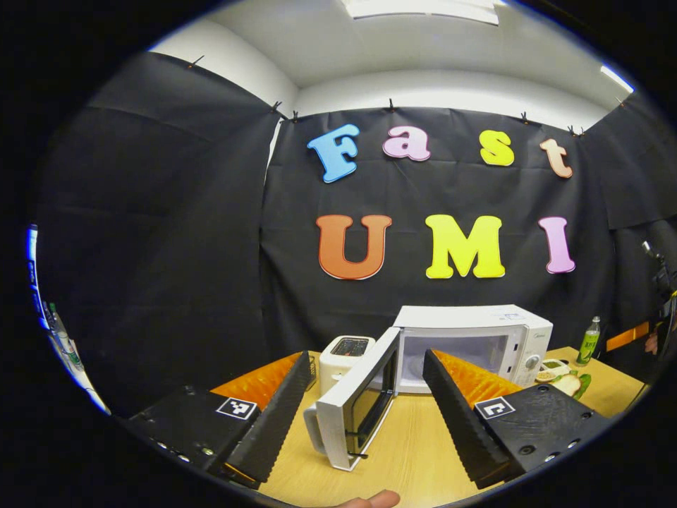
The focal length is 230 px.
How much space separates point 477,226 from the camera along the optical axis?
0.798 m

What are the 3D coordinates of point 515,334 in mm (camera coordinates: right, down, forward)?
(390, 208, 362)

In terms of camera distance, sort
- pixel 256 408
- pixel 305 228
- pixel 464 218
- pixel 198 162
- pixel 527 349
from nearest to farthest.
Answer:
pixel 256 408, pixel 527 349, pixel 198 162, pixel 464 218, pixel 305 228

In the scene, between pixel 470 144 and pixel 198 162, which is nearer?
pixel 198 162

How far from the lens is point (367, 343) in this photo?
56.3cm

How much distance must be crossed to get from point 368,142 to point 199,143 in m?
0.789

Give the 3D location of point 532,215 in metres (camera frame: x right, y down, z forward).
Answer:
(0.845, -0.203, 0.714)

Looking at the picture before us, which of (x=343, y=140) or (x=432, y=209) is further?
(x=343, y=140)

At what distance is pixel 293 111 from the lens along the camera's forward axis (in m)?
1.128

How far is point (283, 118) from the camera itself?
1099 mm

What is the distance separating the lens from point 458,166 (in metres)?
0.847

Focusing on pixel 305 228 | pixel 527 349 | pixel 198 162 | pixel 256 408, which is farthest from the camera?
pixel 305 228

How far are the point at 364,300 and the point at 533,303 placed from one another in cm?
73.9

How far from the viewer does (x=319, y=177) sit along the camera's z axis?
1.027 m

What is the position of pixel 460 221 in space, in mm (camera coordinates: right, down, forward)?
(498, -158, 827)

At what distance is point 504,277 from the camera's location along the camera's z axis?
733 mm

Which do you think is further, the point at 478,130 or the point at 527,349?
the point at 478,130

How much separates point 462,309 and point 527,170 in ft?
2.751

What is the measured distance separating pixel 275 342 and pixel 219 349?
0.286m

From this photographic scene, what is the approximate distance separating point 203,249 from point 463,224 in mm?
1035

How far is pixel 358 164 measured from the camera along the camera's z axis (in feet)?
3.246

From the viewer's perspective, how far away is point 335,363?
445mm

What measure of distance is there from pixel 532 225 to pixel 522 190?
189 mm
